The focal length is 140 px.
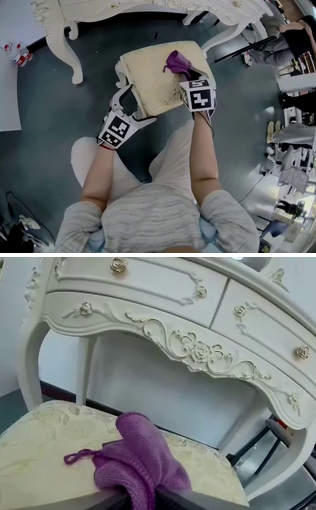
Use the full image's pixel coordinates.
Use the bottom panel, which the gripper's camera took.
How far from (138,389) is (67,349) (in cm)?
51.1

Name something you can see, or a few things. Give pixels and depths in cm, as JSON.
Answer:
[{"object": "cloth", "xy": [141, 456], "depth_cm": 9.7}]

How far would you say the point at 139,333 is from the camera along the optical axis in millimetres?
289

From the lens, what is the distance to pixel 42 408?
15.6 cm

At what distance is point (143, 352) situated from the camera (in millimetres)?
727

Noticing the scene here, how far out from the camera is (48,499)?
61mm

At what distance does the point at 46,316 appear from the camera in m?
0.287

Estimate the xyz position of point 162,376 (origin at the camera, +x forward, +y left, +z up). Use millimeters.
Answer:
(749, -22, 39)

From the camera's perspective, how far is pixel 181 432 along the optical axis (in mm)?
825

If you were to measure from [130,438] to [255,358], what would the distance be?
0.303 metres

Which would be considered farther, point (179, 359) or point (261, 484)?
point (261, 484)

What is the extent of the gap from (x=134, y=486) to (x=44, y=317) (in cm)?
43.0

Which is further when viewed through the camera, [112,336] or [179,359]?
[112,336]

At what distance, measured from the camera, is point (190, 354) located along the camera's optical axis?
28.7cm

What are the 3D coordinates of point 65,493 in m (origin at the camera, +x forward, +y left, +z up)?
(0.072, 0.074, -0.083)

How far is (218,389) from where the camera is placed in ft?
2.407

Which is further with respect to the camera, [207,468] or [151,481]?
[207,468]

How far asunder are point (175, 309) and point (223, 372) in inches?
6.32
